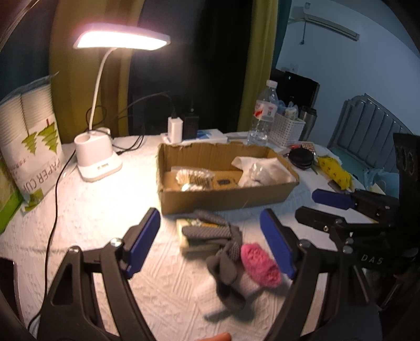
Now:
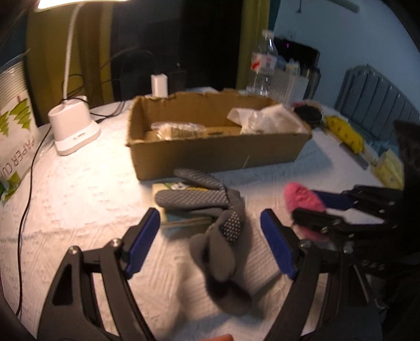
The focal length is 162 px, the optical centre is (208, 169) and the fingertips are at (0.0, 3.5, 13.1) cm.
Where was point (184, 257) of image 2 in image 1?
[199, 272]
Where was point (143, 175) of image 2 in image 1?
[167, 210]
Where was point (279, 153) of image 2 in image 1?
[272, 196]
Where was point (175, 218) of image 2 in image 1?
[194, 245]
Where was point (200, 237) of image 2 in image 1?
[213, 258]
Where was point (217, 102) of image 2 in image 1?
[224, 151]
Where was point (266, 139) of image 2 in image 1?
[261, 188]
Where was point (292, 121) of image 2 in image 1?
[284, 171]
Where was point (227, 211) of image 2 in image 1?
[231, 241]
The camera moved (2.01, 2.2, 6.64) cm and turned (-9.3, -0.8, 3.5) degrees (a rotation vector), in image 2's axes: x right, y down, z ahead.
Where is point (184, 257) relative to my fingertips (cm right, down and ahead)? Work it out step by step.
In image 1: (199, 272)
Lens distortion: too large to triangulate
Depth by eye ≈ 13.5 cm
Right of the camera ≈ -2.2 cm
Down from the camera ≈ 8.3 cm
Offset = (right, down, depth) − fingertips = (-2.2, 8.3, 13.5) − (0.0, 3.5, 13.1) = (-2.2, 4.8, 0.4) cm
Between the fingers? no
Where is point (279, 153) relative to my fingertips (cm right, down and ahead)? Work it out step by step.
In image 1: (272, 196)
Lens distortion: too large to triangulate
Depth by eye ≈ 22.2 cm
Right of the camera ≈ 10.6 cm
Down from the camera ≈ -2.4 cm
Offset = (right, down, depth) − fingertips = (10.6, -2.4, 22.2) − (0.0, 3.5, 13.1) = (10.6, -5.9, 9.1) cm
Between the fingers? no
